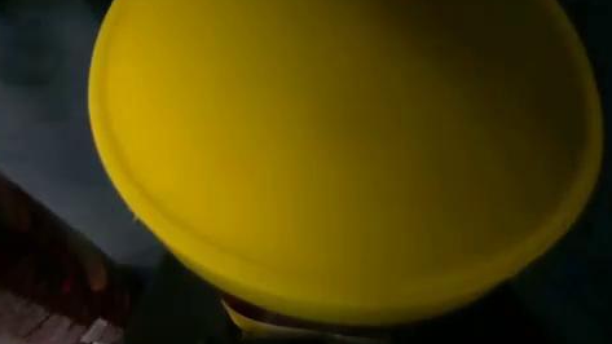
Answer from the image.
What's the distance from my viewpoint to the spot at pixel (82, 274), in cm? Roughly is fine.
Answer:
approximately 18 cm
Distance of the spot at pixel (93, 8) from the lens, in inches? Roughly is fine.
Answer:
approximately 15 in
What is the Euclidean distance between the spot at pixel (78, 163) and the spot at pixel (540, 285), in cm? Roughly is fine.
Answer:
approximately 34 cm
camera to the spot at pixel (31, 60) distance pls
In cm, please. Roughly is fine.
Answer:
approximately 36 cm
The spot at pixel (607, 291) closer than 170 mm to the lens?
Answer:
nope
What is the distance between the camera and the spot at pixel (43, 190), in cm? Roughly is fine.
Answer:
approximately 30 cm
